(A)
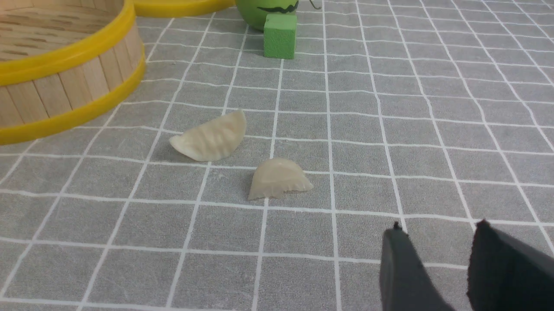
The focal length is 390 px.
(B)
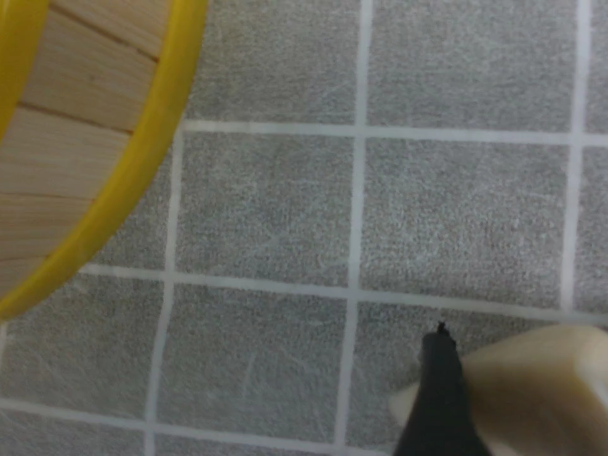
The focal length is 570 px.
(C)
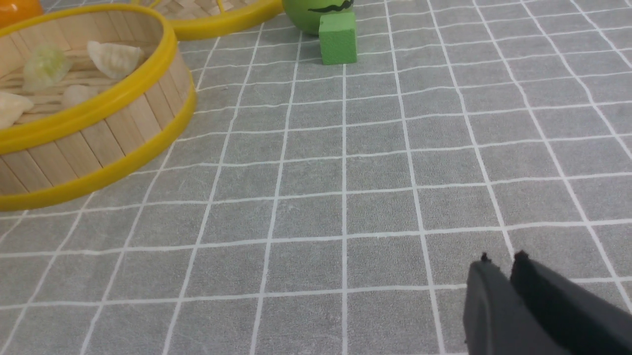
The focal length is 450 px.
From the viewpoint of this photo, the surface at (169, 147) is 38 cm away.
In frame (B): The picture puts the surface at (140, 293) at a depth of 16 cm.
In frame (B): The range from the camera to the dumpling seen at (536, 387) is 12 cm.
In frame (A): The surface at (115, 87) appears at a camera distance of 36 cm.
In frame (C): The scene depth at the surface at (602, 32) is 43 cm.
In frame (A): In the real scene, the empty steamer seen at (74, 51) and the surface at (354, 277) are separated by 27 cm, point to point.
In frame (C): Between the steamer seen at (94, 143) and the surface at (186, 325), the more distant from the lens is the steamer seen at (94, 143).
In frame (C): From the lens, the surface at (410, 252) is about 27 cm away.
